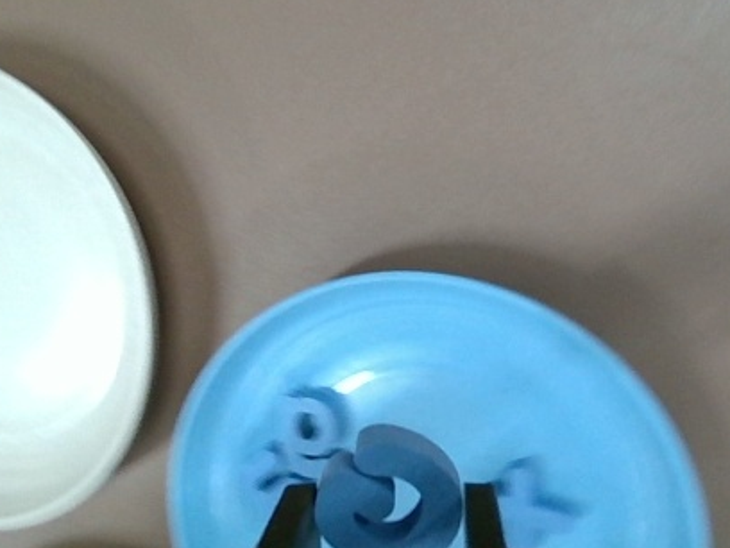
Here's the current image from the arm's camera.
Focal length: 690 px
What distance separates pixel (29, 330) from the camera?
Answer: ~12.2 in
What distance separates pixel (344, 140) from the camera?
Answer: ~10.3 in
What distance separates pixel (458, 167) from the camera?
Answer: ~9.8 in
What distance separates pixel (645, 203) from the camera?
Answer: ~9.1 in
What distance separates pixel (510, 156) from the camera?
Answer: ~9.6 in
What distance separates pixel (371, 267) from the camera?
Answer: ~10.5 in
